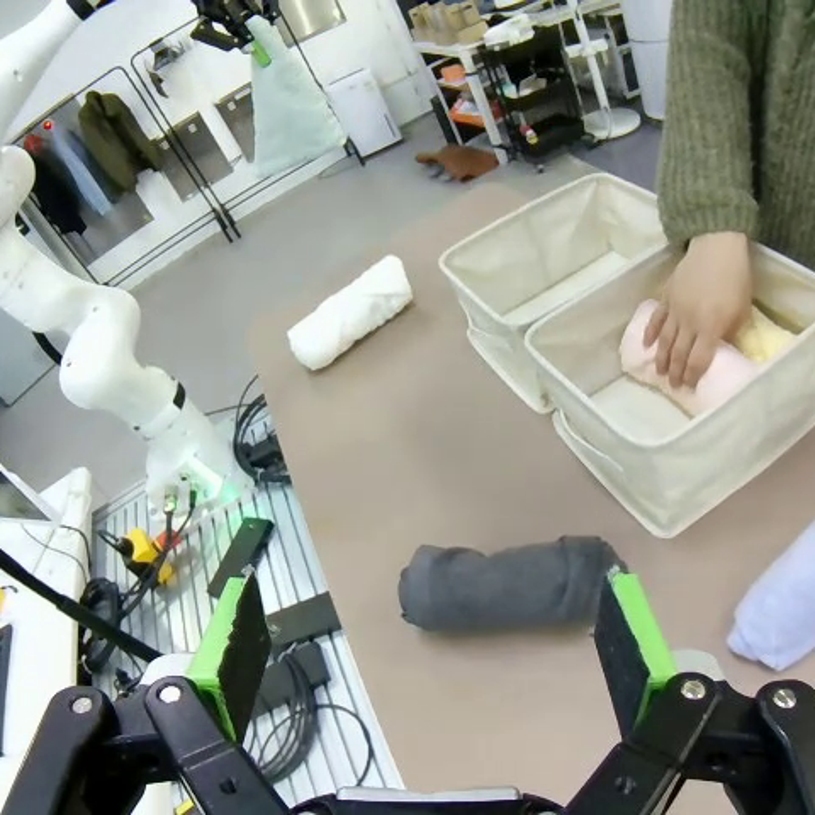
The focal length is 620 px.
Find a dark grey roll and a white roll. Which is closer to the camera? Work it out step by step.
Dark grey roll: at (540, 584), depth ≈ 50.9 cm
White roll: at (377, 296), depth ≈ 94.8 cm
Comparison: 50.9 < 94.8
Closer to the camera: dark grey roll
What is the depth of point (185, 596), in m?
0.960
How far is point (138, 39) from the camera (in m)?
3.255
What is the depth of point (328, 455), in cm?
83.4
